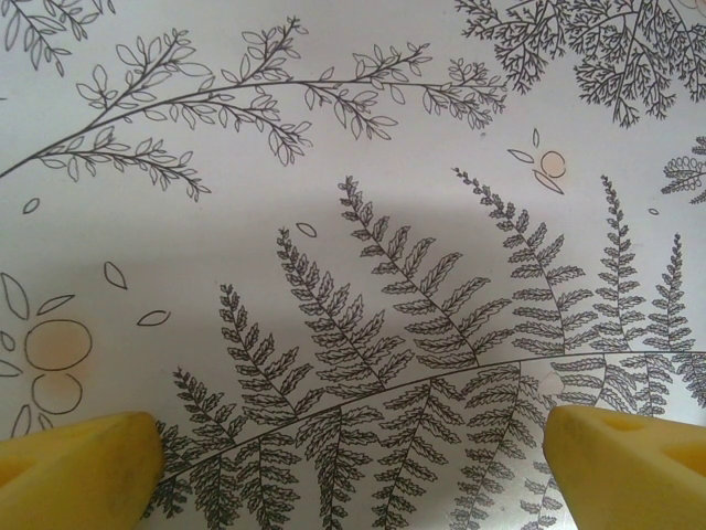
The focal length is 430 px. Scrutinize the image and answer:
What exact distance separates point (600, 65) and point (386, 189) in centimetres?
7.2

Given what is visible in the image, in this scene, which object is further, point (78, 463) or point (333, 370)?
point (333, 370)

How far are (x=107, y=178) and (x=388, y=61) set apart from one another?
0.234 feet

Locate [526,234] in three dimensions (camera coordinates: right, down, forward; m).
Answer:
(0.044, -0.008, 0.112)

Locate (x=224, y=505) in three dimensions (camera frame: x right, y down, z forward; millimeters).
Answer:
(-30, 53, 95)

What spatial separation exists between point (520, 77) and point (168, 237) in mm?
98

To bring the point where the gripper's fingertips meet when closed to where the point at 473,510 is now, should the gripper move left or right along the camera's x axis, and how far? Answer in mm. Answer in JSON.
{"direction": "right", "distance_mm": 27}

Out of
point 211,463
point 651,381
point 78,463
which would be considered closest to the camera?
point 78,463

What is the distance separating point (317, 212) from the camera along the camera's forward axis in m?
0.102

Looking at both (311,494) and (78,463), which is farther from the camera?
(311,494)

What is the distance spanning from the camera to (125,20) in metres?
0.095

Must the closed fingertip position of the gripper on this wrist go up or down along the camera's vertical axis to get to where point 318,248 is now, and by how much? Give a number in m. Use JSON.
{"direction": "up", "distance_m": 0.038}

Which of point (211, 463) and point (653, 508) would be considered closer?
point (653, 508)

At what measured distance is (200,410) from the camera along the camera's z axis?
0.311 feet

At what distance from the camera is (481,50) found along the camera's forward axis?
112 millimetres

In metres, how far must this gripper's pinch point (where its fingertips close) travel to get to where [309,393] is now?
0.015

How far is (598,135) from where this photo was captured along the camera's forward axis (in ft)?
0.385

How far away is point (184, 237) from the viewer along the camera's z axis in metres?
0.096

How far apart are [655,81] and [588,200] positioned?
0.138ft

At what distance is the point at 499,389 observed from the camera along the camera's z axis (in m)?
0.109

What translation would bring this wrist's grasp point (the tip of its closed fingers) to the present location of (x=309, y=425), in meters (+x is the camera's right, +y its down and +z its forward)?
(-0.013, 0.003, 0.006)

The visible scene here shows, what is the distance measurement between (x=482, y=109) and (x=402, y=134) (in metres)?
0.023

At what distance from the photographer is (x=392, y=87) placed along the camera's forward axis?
10.6 cm

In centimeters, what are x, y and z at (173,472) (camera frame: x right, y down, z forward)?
(-4.0, 4.5, 9.3)

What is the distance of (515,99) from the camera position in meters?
0.113

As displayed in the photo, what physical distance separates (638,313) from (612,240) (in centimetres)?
2.1

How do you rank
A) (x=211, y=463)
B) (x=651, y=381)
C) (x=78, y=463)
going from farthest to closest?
(x=651, y=381), (x=211, y=463), (x=78, y=463)
